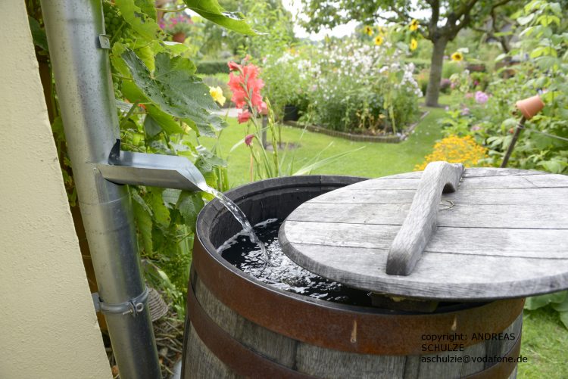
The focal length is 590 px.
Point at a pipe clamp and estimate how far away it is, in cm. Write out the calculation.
Location: (122, 306)
Edges: (95, 306), (145, 303)
Span in pixels = √((145 - 95)² + (306 - 303)²) = 50 px
Actual span ≈ 11.0 cm
Distance from the camera = focal length · actual span / span in pixels = 590 · 11.0 / 50 = 129.8 cm
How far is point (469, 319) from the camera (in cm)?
115.7
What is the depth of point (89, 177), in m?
1.226
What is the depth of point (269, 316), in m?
1.169
